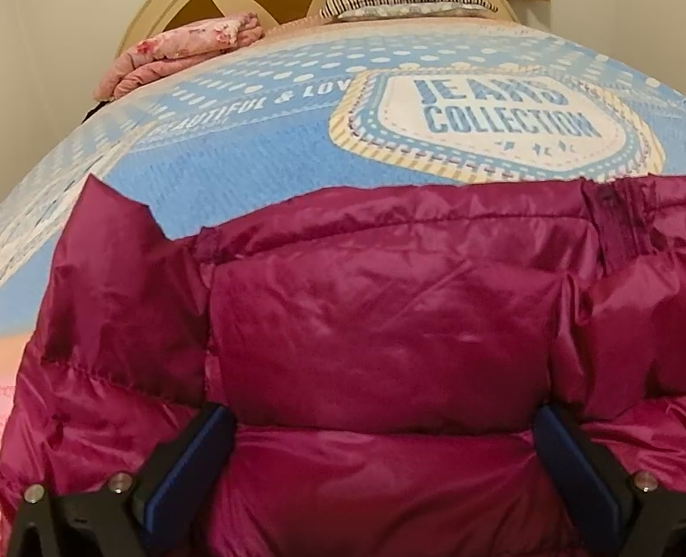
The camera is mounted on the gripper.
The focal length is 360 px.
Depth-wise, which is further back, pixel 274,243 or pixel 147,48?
pixel 147,48
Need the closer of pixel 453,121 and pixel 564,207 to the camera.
pixel 564,207
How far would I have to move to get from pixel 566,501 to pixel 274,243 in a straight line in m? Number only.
0.12
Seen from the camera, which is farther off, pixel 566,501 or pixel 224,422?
pixel 224,422
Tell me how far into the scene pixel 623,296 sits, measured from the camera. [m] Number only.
0.08
